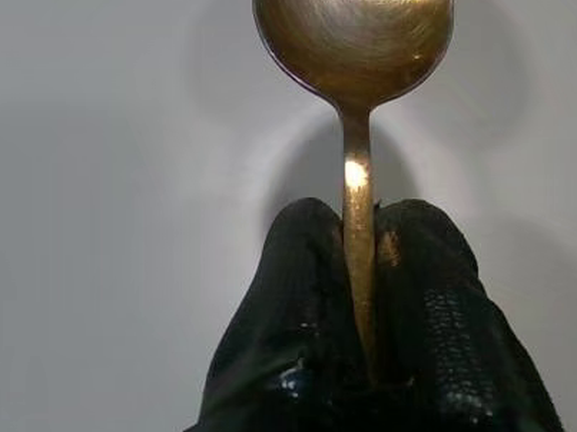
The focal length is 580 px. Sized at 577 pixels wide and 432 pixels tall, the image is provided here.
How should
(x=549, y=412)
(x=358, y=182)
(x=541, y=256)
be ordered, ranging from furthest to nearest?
(x=541, y=256) → (x=358, y=182) → (x=549, y=412)

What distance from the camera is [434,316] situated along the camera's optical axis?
6.8 centimetres

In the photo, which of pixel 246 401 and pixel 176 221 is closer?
pixel 246 401

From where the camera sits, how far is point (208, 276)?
0.507 ft

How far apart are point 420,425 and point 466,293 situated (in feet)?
0.055

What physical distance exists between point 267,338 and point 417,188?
97 millimetres

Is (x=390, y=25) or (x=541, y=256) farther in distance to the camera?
(x=541, y=256)

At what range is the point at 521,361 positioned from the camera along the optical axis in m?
0.065

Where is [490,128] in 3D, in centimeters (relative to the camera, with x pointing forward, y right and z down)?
(15.6, 5.5, -2.4)

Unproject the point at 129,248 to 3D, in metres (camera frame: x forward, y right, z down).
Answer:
(0.158, -0.042, 0.008)

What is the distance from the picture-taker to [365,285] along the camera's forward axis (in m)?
0.086

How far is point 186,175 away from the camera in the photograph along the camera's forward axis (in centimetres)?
16.3

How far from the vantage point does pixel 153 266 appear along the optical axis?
15.6 centimetres

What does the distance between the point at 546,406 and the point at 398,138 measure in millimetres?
104

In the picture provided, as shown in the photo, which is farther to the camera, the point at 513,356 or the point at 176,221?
the point at 176,221

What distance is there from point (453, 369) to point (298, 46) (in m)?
0.070

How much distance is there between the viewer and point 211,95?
6.60 inches

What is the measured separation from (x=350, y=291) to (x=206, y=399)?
0.022 m

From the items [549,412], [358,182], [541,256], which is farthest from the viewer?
[541,256]

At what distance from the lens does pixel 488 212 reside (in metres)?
0.150

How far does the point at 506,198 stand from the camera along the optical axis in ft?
0.495

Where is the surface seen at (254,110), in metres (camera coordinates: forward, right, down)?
(0.165, -0.009, -0.030)
